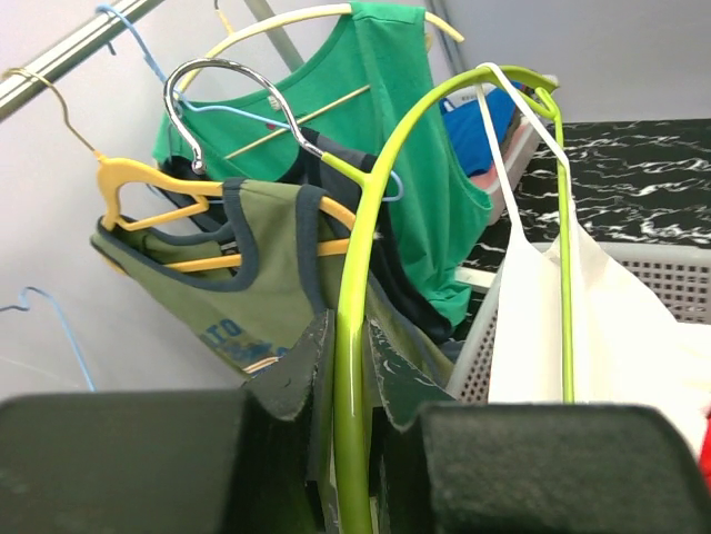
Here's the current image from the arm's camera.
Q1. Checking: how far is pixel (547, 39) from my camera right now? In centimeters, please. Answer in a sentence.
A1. Pixel (547, 39) has a depth from the camera of 83 centimeters.

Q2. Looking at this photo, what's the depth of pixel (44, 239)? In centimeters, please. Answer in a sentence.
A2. From where the picture was taken, pixel (44, 239) is about 55 centimeters away.

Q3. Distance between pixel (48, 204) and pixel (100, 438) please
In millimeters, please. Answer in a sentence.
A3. Measured in 3D, the distance from pixel (48, 204) to pixel (100, 438) is 642 millimeters.

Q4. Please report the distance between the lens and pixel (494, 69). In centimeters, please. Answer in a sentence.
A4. Looking through the camera, pixel (494, 69) is about 27 centimeters away.

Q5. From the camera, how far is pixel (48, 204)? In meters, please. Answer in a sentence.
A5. Relative to the camera, pixel (48, 204) sits at a depth of 0.54 meters.

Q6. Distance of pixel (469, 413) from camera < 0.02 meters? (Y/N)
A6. N.

